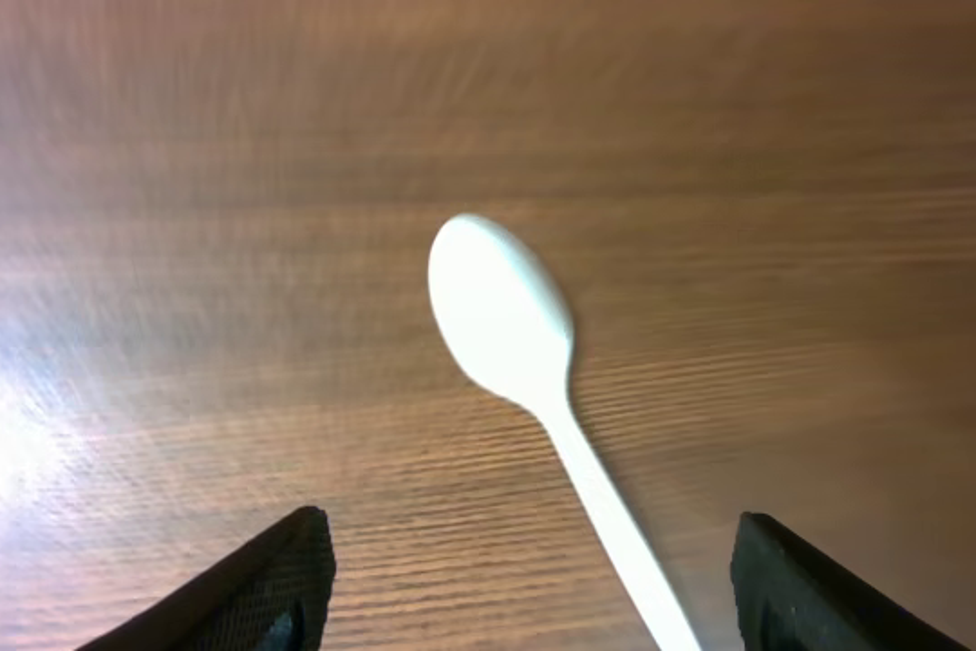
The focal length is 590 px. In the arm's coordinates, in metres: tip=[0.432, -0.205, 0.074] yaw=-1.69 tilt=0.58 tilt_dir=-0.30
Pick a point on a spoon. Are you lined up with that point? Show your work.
Spoon: at (497, 306)
Spot straight below the gripper: (498, 475)
Error right in the image ≈ -0.001 m
Error up in the image ≈ 0.052 m
Image right, in the arm's axes = (cos(yaw), sin(yaw)) = (cos(-1.69), sin(-1.69)) = (-0.119, -0.993)
Image up, in the arm's axes = (-sin(yaw), cos(yaw)) = (0.993, -0.119)
Move = error right · image right + error up · image up = -0.001 · (-0.119, -0.993) + 0.052 · (0.993, -0.119) = (0.052, -0.005) m
Goal = tip + move = (0.432, -0.205) + (0.052, -0.005) = (0.484, -0.210) m
Distance to move = √(0.052² + (-0.005)²) = 0.052 m
Lined up (within 0.02 m)? 0.052 ≥ 0.02, so no
